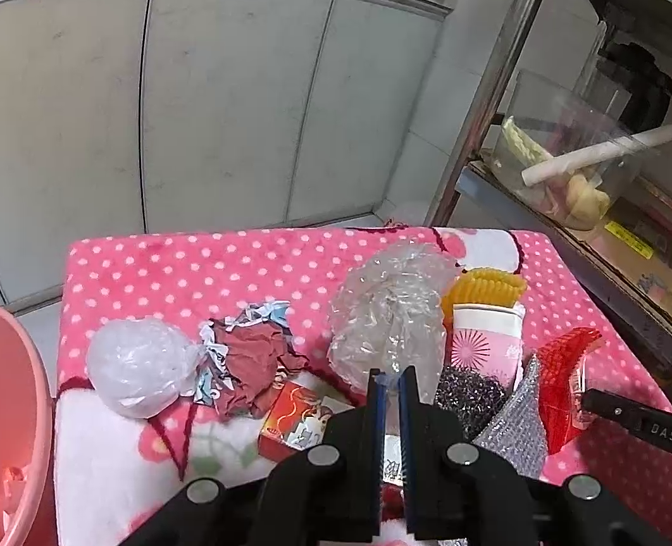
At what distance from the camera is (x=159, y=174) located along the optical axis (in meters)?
0.764

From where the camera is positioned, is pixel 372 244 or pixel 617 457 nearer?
pixel 617 457

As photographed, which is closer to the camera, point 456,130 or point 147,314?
point 147,314

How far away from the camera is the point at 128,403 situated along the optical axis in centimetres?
17.7

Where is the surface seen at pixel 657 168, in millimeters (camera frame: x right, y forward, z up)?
(662, 593, 230)

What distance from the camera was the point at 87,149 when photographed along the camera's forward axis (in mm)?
621

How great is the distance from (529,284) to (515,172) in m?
0.201

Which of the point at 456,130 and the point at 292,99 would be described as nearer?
the point at 292,99

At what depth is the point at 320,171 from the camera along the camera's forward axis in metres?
1.042

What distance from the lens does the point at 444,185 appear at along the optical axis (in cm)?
58.4

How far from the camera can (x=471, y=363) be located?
9.45 inches

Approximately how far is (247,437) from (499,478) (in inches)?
7.00

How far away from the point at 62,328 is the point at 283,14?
2.374 feet

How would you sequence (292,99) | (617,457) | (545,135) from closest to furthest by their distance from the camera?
(617,457) < (545,135) < (292,99)

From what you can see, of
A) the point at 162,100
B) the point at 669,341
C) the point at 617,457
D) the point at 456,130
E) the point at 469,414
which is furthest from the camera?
the point at 456,130

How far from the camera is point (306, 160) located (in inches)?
38.90

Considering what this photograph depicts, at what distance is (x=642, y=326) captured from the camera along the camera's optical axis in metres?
0.375

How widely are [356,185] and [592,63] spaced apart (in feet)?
2.486

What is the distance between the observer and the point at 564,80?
689mm

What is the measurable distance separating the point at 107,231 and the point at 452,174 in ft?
2.351

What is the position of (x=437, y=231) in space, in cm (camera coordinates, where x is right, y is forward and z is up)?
(10.4, 39.3, 4.3)

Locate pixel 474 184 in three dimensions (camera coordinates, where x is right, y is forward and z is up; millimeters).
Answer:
(201, 537, 132)

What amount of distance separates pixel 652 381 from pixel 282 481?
0.402 m
